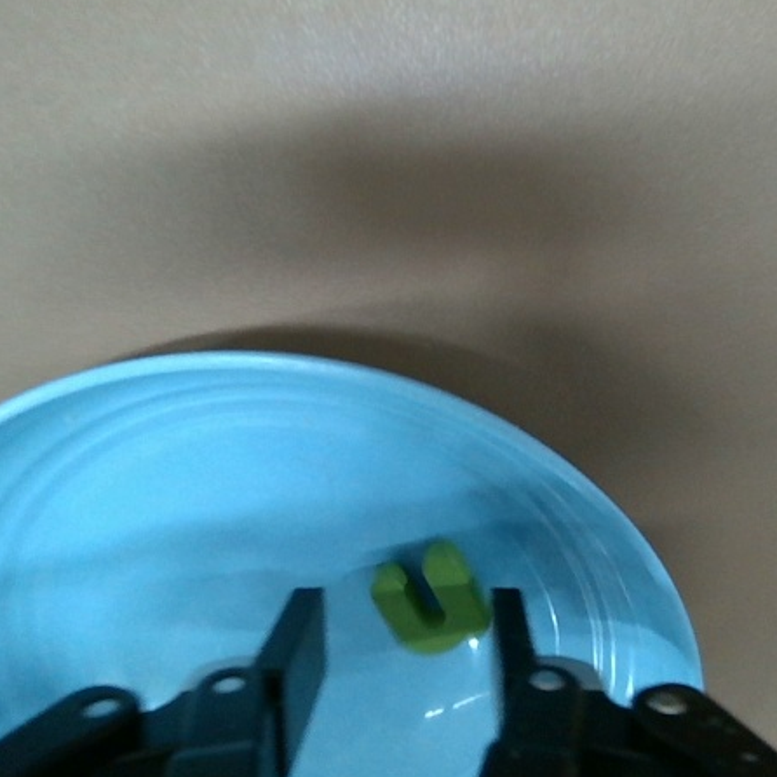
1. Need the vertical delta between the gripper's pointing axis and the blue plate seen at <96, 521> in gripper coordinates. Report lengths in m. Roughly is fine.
The vertical component of the blue plate seen at <96, 521>'s offset from the gripper axis, in the wrist image, is 0.03 m up.
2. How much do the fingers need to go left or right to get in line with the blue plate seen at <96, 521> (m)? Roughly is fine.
Measured left/right from the fingertips, the blue plate seen at <96, 521> sits 0.07 m left.
